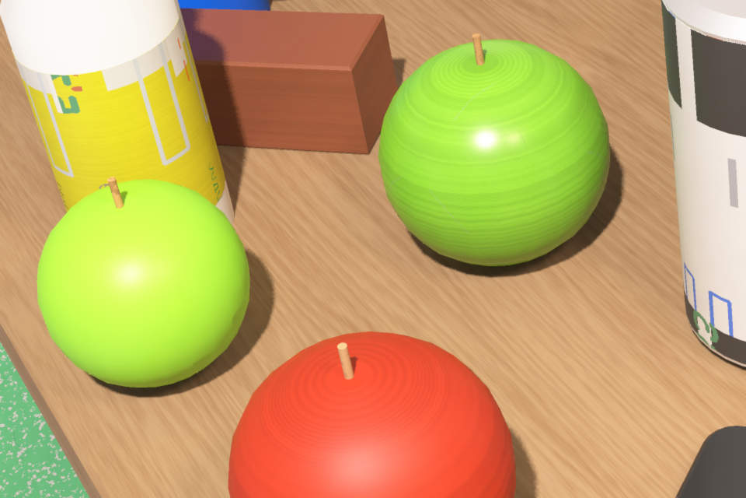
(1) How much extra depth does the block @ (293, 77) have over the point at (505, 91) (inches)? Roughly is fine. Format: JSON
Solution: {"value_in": 4}
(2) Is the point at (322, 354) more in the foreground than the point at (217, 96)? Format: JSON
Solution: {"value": true}
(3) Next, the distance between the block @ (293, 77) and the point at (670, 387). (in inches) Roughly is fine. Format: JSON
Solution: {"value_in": 7}
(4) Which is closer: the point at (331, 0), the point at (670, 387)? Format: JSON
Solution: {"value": "point at (670, 387)"}
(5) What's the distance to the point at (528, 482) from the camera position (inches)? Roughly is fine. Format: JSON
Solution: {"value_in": 20}
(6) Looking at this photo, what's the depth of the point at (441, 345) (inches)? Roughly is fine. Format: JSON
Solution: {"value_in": 22}
